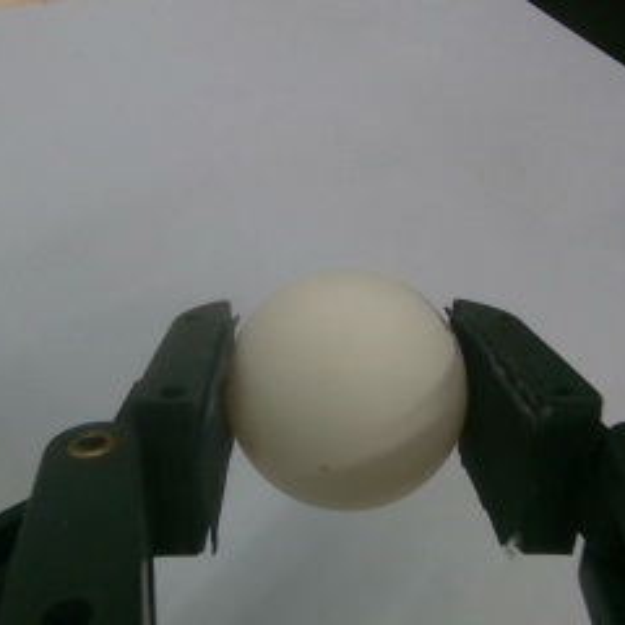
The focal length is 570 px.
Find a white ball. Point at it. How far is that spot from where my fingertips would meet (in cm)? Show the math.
Where the fingertips would meet: at (334, 350), depth ≈ 11.4 cm
White ball: at (345, 371), depth ≈ 6.8 cm
Forward = object depth - fingertip depth = 6.8 - 11.4 = -4.6 cm
Right of the fingertips ≈ -0.3 cm
Down from the fingertips ≈ 0.0 cm
Total distance = √(forward² + right² + down²) = √((-4.6)² + (-0.3)² + 0.0²) = 4.6 cm
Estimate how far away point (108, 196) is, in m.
0.242
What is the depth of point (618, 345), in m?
0.267
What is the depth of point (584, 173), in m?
0.353
